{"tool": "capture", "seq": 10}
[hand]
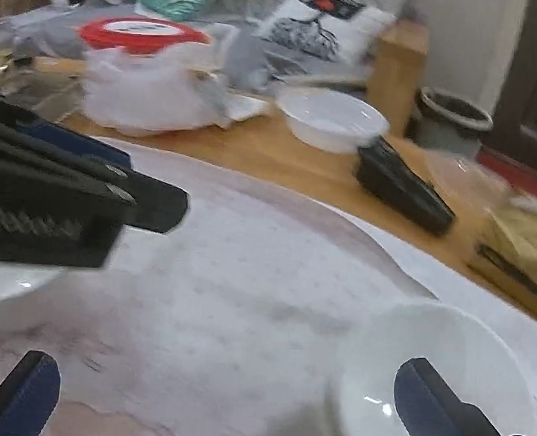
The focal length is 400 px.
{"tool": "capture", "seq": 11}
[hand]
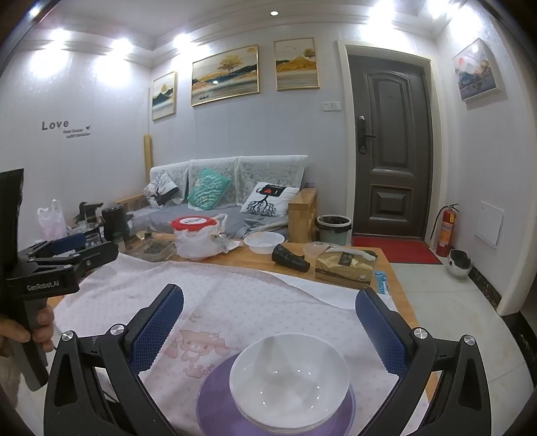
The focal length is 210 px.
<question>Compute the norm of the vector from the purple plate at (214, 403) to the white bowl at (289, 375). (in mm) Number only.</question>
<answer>116</answer>
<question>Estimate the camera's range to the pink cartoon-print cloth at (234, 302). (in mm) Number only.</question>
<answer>466</answer>
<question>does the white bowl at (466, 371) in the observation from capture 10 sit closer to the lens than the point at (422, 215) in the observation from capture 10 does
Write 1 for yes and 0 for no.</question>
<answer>1</answer>
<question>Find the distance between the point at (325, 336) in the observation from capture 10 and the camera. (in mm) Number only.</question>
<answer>275</answer>
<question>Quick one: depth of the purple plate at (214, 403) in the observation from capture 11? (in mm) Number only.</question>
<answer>199</answer>
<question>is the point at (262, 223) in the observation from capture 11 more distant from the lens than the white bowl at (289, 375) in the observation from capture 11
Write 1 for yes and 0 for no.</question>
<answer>1</answer>
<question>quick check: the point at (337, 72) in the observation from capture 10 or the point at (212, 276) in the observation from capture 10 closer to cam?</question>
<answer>point at (212, 276) in the observation from capture 10</answer>
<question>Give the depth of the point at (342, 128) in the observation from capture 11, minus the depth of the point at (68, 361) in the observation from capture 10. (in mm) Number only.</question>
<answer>1395</answer>
